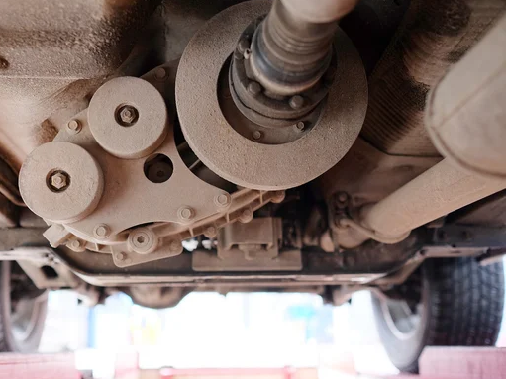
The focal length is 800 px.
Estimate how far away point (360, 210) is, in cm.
153.1
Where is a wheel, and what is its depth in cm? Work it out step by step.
Location: (441, 309)
Endpoints: (379, 335), (503, 282)
Apparent size = sqrt((503 - 379)**2 + (335 - 282)**2) = 135 px
Actual size ~ 34.0 cm
Distance from the camera = focal length * actual size / apparent size = 800 * 34.0 / 135 = 201.5 cm
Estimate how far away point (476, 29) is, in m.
1.094
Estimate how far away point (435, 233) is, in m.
1.641
